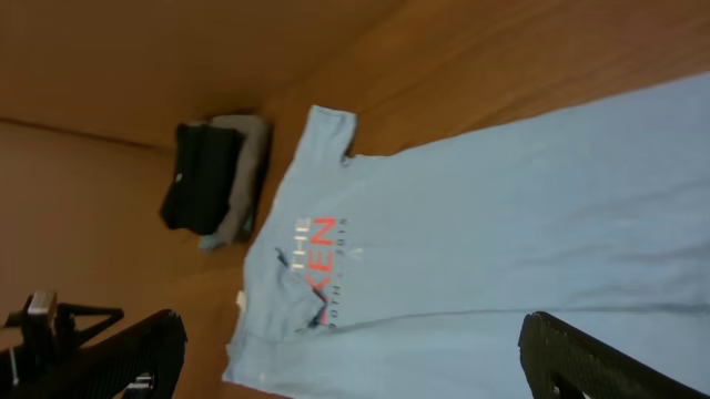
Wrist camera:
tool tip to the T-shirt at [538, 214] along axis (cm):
24.9
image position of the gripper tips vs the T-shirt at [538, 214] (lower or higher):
lower
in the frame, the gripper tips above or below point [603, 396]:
above
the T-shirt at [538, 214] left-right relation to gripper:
right
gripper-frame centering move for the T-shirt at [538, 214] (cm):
right by 18.5 / down by 9.2
